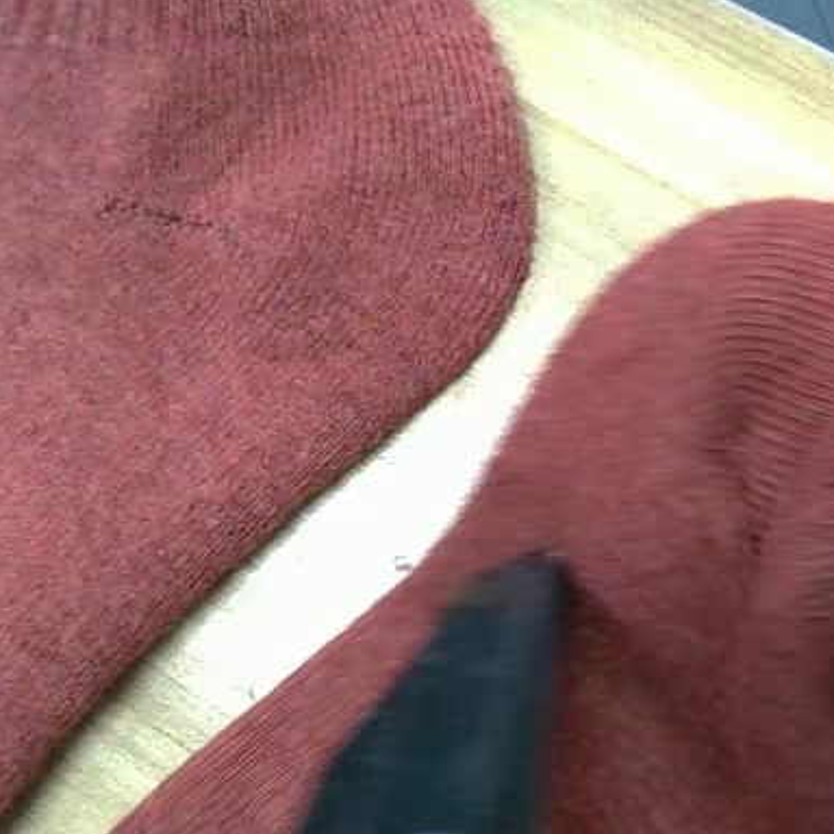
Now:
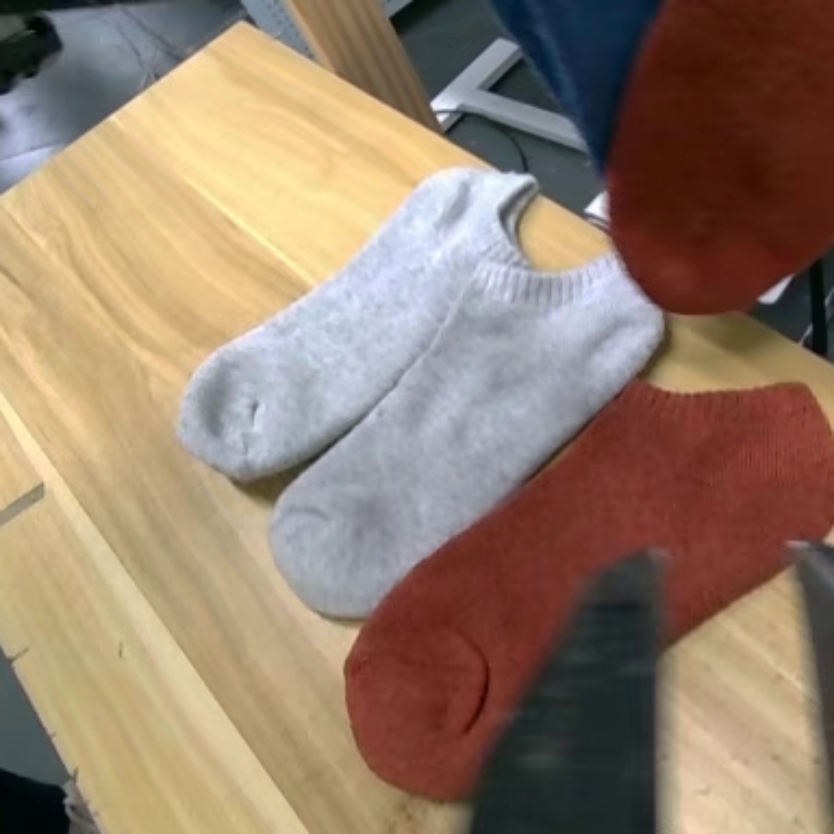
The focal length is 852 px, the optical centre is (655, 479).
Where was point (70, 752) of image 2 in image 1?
out of view
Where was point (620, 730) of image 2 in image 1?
on the gripper
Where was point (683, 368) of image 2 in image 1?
out of view
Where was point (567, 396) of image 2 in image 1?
out of view
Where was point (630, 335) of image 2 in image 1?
out of view
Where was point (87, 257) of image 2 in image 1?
out of view
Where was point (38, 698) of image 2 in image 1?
out of view
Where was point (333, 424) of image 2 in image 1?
out of view
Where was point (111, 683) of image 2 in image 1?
out of view
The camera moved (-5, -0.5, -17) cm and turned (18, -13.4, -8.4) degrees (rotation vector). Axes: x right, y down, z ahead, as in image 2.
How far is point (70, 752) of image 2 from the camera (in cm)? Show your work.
Same point in image 1: out of view, so can't triangulate
Estimated depth ≈ 30.5 cm
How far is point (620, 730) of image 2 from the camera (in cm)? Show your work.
Same point in image 1: it moves with the camera, so can't triangulate
Estimated depth ≈ 6.9 cm
